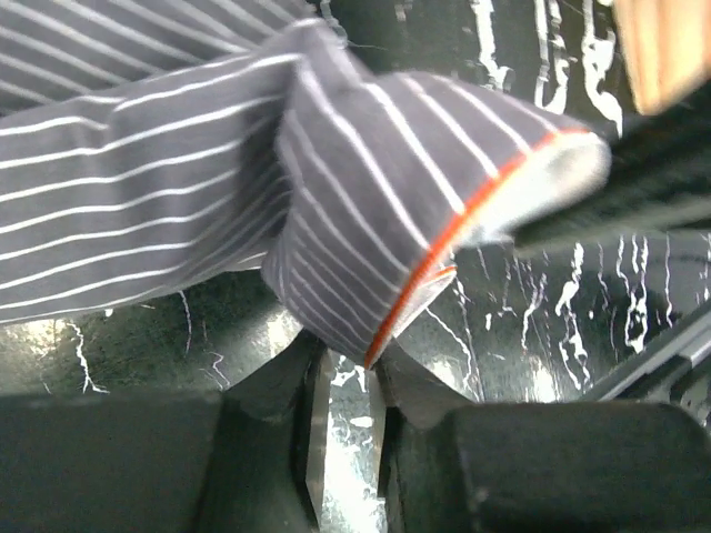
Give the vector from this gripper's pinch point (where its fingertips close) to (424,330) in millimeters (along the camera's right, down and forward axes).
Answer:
(35, 10, 61)

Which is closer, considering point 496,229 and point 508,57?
point 496,229

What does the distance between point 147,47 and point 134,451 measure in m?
0.120

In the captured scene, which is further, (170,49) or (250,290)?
(250,290)

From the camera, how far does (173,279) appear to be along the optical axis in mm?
110

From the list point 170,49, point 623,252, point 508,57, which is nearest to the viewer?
point 170,49

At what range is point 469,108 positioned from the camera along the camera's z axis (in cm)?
6.3

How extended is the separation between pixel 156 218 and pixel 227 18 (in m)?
0.065

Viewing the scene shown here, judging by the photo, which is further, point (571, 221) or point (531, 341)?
point (531, 341)

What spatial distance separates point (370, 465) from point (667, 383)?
261 millimetres

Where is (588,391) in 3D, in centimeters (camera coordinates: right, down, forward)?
(15.4, 8.0, 28.5)

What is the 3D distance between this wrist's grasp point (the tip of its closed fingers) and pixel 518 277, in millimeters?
122

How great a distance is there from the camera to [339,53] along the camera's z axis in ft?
0.231

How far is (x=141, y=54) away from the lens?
0.381ft

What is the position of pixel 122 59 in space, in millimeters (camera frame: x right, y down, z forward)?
(-63, -57, 115)

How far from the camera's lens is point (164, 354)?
0.157 meters

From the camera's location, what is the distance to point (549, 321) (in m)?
0.251

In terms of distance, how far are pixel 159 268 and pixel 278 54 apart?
0.193 ft

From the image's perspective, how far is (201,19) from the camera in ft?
0.390

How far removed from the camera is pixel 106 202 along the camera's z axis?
0.094 meters

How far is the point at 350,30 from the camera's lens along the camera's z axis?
16.3 centimetres

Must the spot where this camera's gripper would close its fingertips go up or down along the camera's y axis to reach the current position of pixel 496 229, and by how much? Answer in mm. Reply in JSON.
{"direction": "up", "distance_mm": 28}

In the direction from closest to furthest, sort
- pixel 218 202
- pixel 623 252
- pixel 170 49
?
pixel 218 202
pixel 170 49
pixel 623 252

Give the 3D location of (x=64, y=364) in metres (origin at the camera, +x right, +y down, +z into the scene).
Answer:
(-0.097, 0.031, 0.143)

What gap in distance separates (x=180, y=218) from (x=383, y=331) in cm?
5.2

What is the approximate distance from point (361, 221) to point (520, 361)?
0.211m

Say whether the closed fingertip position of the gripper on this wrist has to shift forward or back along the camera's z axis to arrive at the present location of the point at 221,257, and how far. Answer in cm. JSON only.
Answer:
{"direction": "back", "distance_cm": 3.8}
